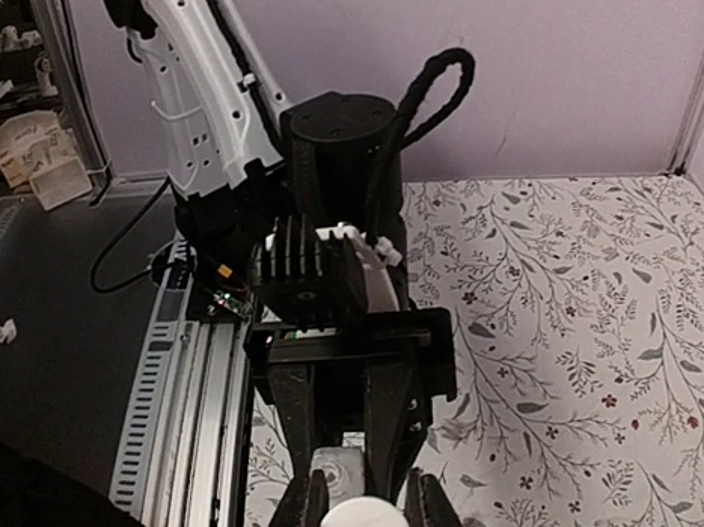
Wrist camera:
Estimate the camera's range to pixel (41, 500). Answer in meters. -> approx. 0.365 meters
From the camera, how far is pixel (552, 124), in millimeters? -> approx. 771 millimeters
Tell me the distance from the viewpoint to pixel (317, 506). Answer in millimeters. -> approx. 81 millimeters
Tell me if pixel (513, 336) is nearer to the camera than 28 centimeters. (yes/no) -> no
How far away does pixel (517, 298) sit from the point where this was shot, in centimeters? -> approx. 60.2 centimeters
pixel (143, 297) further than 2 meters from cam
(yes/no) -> no
